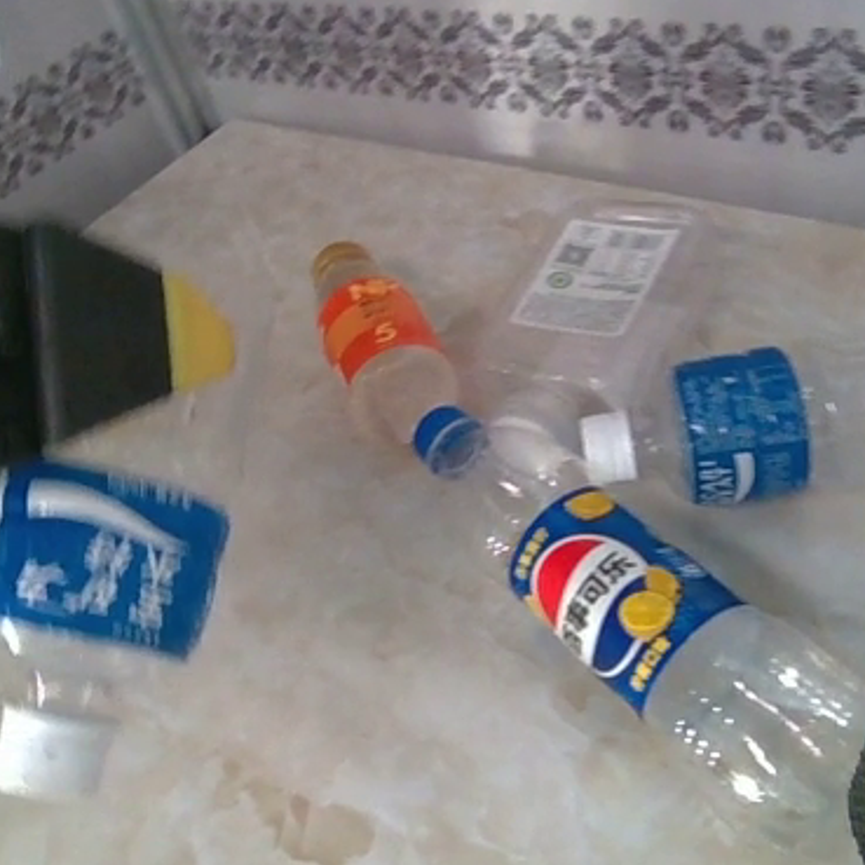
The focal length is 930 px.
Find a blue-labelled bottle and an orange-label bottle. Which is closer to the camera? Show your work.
Blue-labelled bottle: at (765, 713), depth ≈ 29.4 cm
Orange-label bottle: at (369, 317), depth ≈ 47.0 cm
Compare the depths: 29.4 < 47.0
Closer: blue-labelled bottle
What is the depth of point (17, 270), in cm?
23.2
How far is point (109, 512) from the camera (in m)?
0.26
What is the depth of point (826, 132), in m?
0.51
